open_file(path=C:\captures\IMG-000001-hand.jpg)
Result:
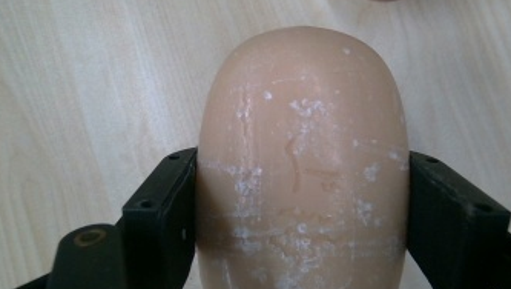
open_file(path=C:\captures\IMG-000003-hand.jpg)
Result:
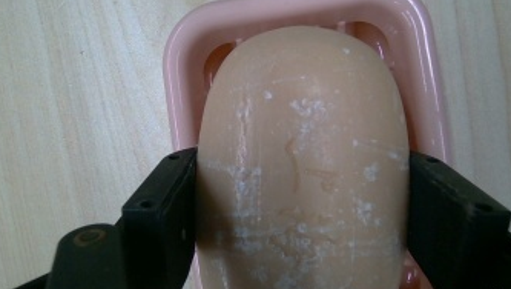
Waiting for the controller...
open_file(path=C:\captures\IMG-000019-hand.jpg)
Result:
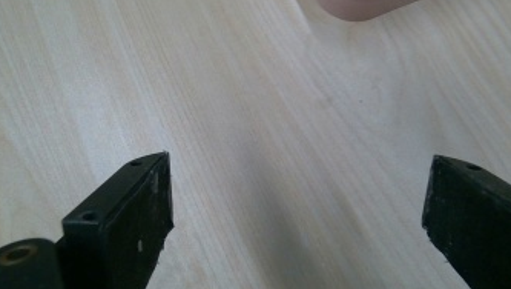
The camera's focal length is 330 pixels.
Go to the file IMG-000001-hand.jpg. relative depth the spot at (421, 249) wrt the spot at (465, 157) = -6.3 centimetres
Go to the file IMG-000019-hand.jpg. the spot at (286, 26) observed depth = 16.2 centimetres
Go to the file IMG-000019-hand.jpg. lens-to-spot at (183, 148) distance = 15.3 centimetres
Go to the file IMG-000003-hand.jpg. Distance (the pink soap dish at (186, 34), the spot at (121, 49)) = 5.1 centimetres
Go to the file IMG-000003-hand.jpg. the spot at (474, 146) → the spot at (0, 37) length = 20.4 centimetres
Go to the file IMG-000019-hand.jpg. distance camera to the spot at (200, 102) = 15.8 centimetres
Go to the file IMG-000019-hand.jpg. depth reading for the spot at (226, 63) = 16.0 centimetres
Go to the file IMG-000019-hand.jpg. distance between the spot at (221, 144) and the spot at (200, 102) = 2.3 centimetres
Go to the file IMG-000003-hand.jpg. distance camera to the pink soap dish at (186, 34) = 10.5 centimetres
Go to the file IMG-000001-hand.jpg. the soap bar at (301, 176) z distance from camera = 7.1 centimetres
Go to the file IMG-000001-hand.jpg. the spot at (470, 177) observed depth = 14.0 centimetres
